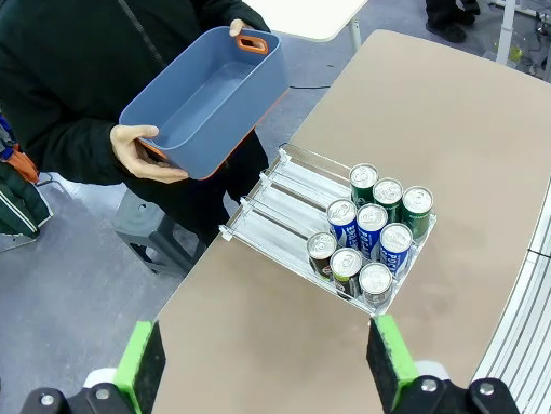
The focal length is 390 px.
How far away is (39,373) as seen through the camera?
5.682 feet

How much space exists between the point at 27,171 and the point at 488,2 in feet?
11.142

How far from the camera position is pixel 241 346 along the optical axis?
716mm

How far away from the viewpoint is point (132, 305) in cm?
182.4

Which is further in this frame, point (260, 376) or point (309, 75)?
point (309, 75)

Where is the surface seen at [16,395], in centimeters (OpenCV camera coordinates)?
(-147.6, 108.6, 169.0)

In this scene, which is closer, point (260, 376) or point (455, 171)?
point (260, 376)

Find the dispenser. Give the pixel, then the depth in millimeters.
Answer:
(285, 195), 853 millimeters

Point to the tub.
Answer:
(201, 104)

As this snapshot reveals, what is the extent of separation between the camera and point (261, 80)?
2.031 feet

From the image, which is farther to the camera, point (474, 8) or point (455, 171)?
point (474, 8)

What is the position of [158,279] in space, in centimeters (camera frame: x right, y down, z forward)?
(-58.5, 36.3, 186.5)

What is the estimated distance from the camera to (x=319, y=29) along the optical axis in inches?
44.46

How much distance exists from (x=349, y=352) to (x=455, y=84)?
2.287 feet

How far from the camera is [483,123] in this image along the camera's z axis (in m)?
0.814

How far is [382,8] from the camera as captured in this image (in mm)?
2517

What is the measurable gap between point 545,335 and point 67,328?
2.117 meters

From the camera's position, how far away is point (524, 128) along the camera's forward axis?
2.560 feet

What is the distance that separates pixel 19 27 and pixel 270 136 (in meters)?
1.692
